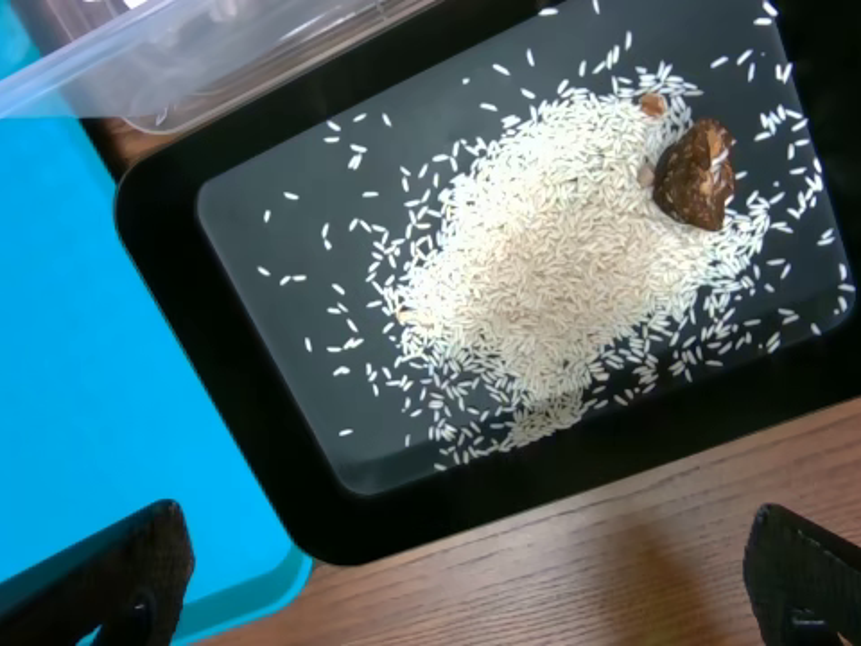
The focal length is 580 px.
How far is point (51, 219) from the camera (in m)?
0.263
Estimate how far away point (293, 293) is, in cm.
26.1
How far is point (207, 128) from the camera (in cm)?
20.9
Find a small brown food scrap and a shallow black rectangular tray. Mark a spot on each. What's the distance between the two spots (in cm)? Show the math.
Small brown food scrap: at (695, 182), depth: about 20.2 cm
Shallow black rectangular tray: at (352, 528), depth: about 27.0 cm
Offset in the image plane: about 19.6 cm
Depth offset = 27.0 - 20.2 = 6.8 cm
Distance = sqrt(offset in the image plane^2 + depth offset^2) = sqrt(19.6^2 + 6.8^2) = 20.7 cm
